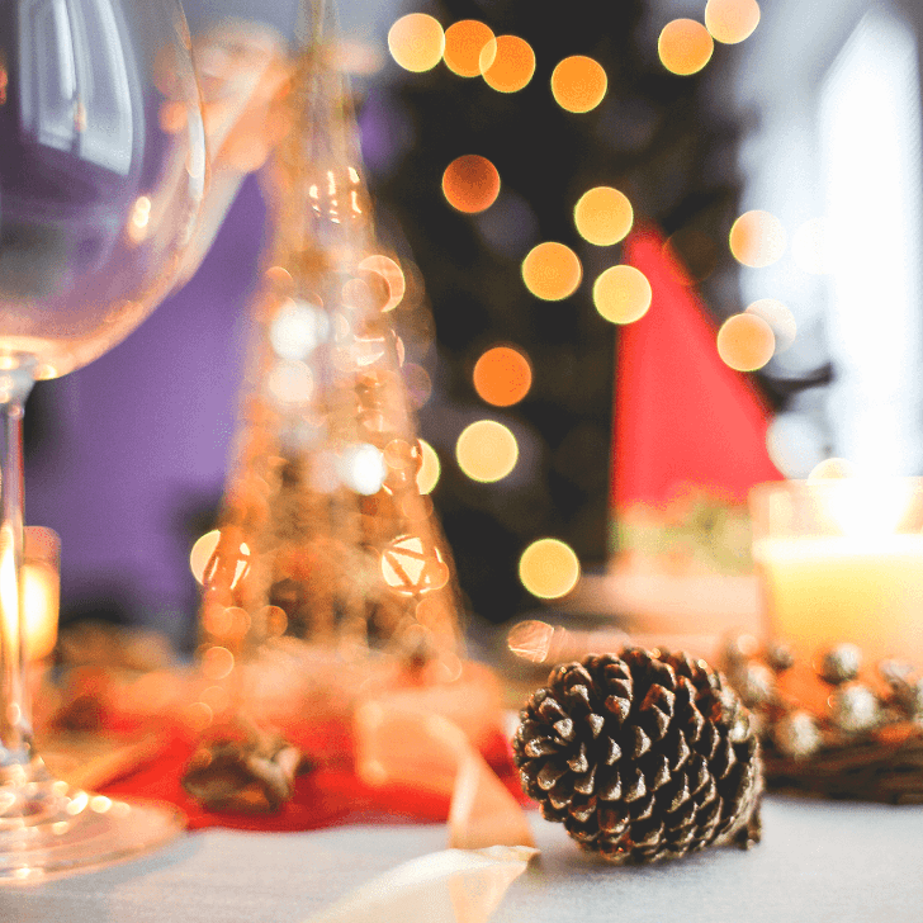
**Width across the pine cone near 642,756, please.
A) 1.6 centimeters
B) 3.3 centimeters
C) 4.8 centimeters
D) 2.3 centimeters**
C)

